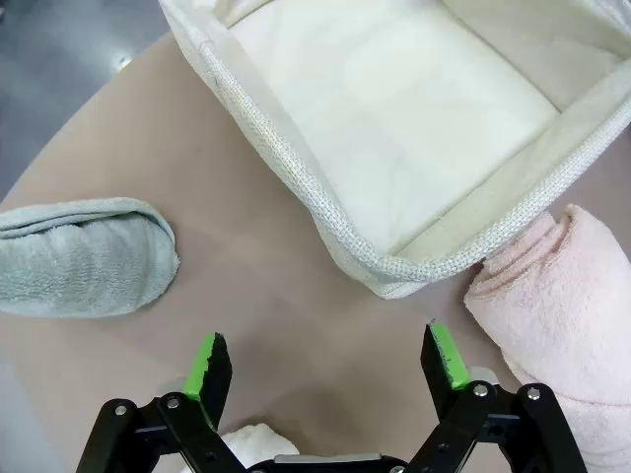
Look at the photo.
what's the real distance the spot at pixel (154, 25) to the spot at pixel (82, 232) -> 178.6 centimeters
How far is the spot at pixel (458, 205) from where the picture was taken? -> 22.6 centimeters
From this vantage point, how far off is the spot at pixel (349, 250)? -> 11.1 centimeters
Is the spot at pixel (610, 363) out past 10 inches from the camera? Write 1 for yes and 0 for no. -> 0
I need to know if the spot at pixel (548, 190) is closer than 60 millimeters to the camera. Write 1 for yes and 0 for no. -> 0
